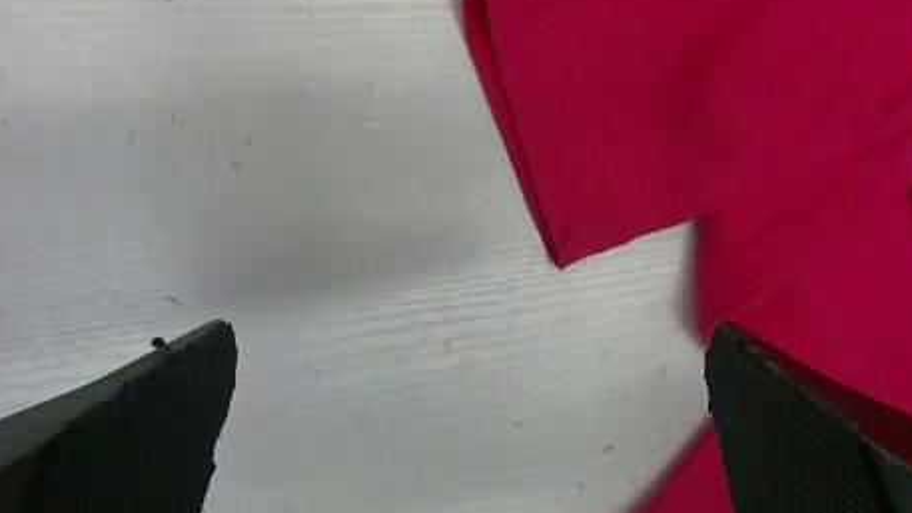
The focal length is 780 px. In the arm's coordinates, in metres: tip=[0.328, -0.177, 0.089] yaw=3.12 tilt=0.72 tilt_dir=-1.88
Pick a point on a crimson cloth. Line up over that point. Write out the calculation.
Crimson cloth: pixel (799, 6)
Where the gripper would land: (404, 291)
Error right in the image ≈ 0.115 m
Error up in the image ≈ 0.083 m
Image right, in the arm's axes = (cos(yaw), sin(yaw)) = (cos(3.12), sin(3.12)) = (-1.000, 0.022)
Image up, in the arm's axes = (-sin(yaw), cos(yaw)) = (-0.022, -1.000)
Move = error right * image right + error up * image up = 0.115 * (-1.000, 0.022) + 0.083 * (-0.022, -1.000) = (-0.117, -0.080) m
New position = tip + move = (0.328, -0.177) + (-0.117, -0.080) = (0.211, -0.257) m
Distance to move = sqrt((-0.117)^2 + (-0.080)^2) = 0.142 m
Lined up before the move (within 0.02 m)? 0.142 >= 0.02, so no
